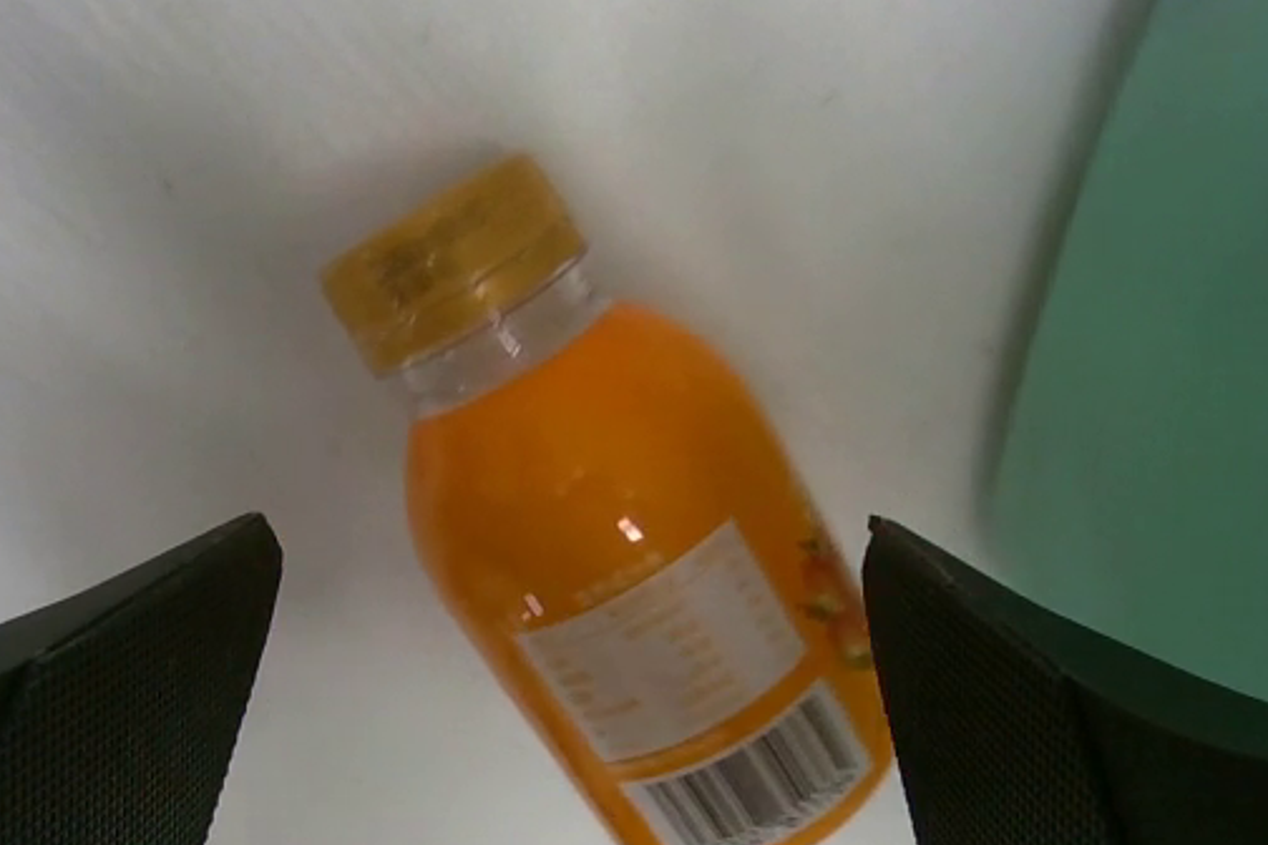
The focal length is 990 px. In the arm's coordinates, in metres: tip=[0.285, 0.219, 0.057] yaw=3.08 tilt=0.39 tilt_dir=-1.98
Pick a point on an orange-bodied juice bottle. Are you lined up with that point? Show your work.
Orange-bodied juice bottle: at (622, 617)
Going straight down, the gripper lands at: (567, 539)
Error right in the picture ≈ 0.006 m
Error up in the picture ≈ -0.004 m
Picture right, in the arm's axes = (cos(yaw), sin(yaw)) = (cos(3.08), sin(3.08)) = (-0.998, 0.062)
Picture up, in the arm's axes = (-sin(yaw), cos(yaw)) = (-0.062, -0.998)
Move = error right × picture right + error up × picture up = 0.006 × (-0.998, 0.062) + (-0.004) × (-0.062, -0.998) = (-0.006, 0.004) m
Target = tip + move = (0.285, 0.219) + (-0.006, 0.004) = (0.279, 0.223) m
Length of the move = √((-0.006)² + 0.004²) = 0.007 m
Lined up (within 0.02 m)? 0.007 < 0.02, so yes
